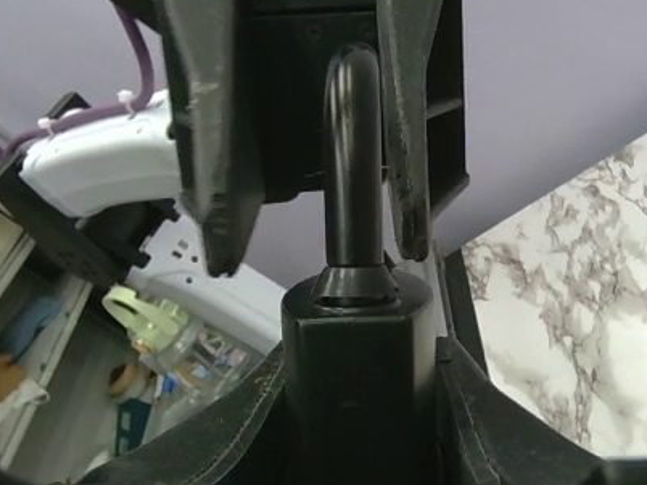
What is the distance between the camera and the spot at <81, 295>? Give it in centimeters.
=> 275.7cm
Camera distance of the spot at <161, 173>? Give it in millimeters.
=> 394mm
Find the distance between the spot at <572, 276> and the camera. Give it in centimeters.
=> 64.1cm
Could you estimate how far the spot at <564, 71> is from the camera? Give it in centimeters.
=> 70.0cm
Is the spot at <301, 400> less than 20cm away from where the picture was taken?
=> yes
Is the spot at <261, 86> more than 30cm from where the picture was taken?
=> no
